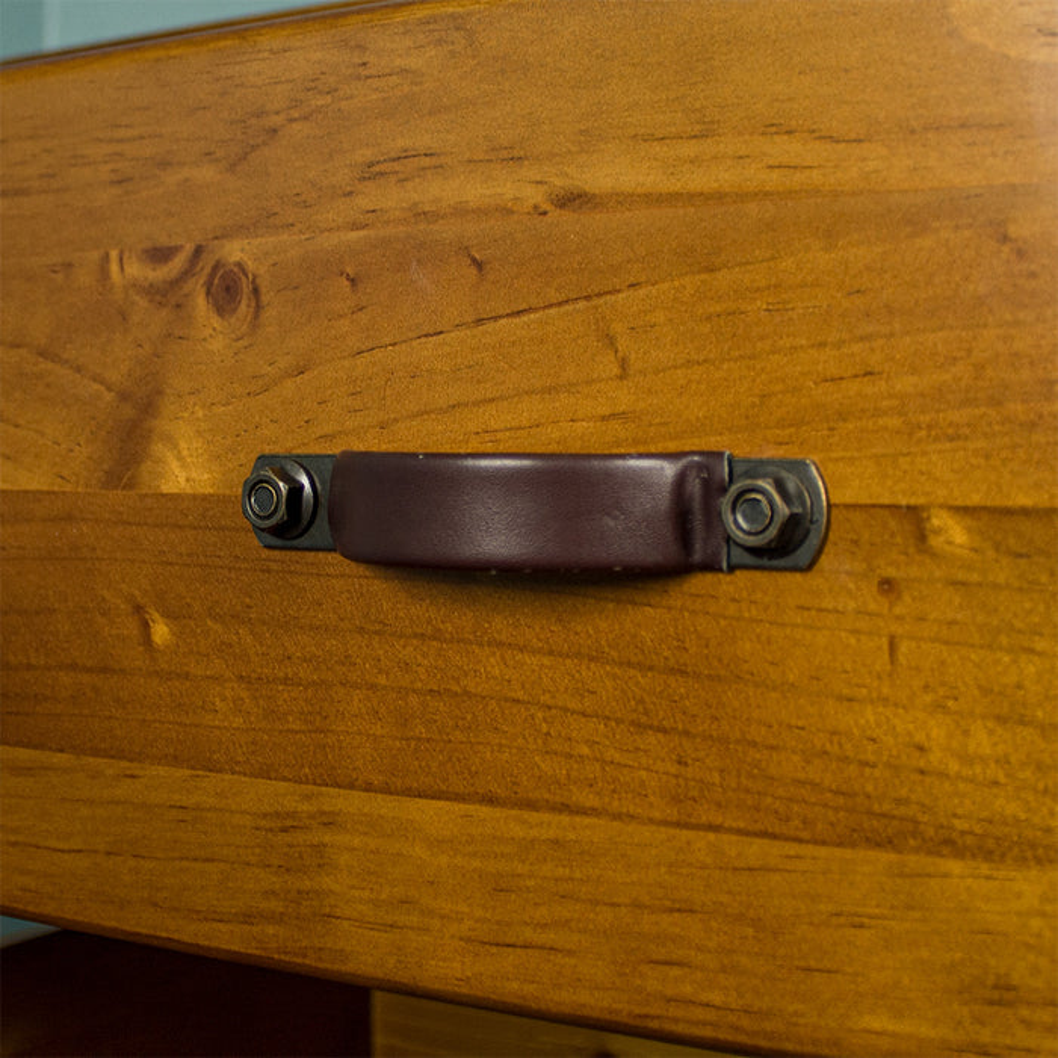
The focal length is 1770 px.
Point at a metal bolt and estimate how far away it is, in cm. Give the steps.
Pixel: (280, 499)
Opposite edges: (275, 463), (283, 537)
Size in the image = sqrt((283 - 275)**2 + (537 - 463)**2) = 74 px
Physical size ~ 1.8 cm
Distance = focal length * physical size / size in the image = 1770 * 1.8 / 74 = 43.1 cm
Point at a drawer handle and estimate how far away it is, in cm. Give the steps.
Pixel: (541, 511)
Opposite edges: (242, 502), (827, 516)
Size in the image = sqrt((827 - 242)**2 + (516 - 502)**2) = 585 px
Physical size ~ 12.6 cm
Distance = focal length * physical size / size in the image = 1770 * 12.6 / 585 = 38.1 cm
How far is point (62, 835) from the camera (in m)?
0.457
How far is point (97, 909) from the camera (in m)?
0.451
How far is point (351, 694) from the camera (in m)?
0.419
